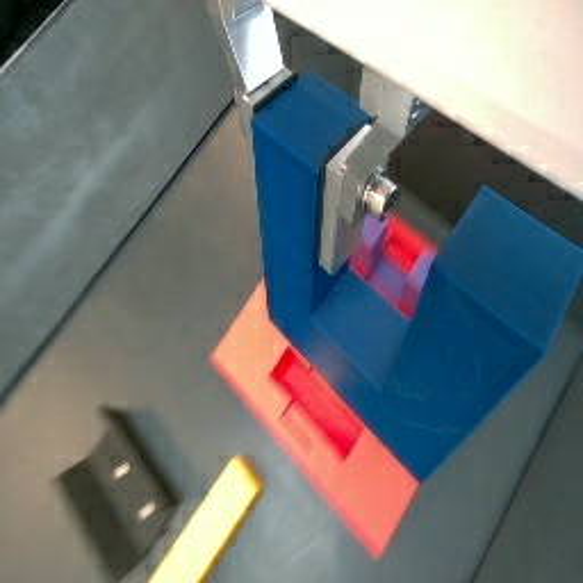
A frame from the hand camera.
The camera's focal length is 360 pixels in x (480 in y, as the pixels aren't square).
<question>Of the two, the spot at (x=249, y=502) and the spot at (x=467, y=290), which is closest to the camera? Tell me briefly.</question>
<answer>The spot at (x=467, y=290), I think.</answer>
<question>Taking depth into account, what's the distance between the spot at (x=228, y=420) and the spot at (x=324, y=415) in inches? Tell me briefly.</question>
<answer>That's roughly 4.6 inches.</answer>
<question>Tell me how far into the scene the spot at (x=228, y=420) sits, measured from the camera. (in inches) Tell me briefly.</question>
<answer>Looks like 17.2 inches.</answer>
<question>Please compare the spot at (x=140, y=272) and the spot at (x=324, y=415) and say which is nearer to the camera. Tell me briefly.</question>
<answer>The spot at (x=324, y=415) is the nearer one.</answer>
